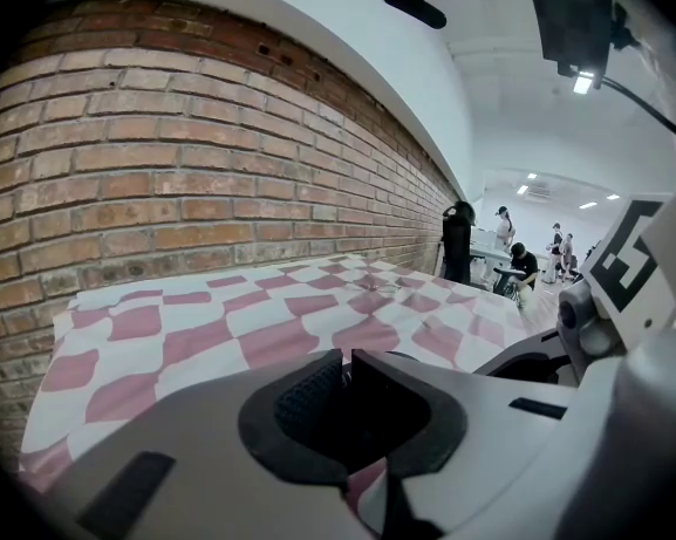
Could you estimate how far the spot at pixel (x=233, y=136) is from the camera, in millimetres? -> About 326 millimetres
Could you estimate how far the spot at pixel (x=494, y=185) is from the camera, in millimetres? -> About 2448 millimetres
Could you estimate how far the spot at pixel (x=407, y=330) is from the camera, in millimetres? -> About 239 millimetres
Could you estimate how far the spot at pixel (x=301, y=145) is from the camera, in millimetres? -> About 457 millimetres
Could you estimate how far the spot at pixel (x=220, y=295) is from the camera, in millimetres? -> About 289 millimetres
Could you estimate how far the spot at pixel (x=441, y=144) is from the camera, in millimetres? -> About 915 millimetres
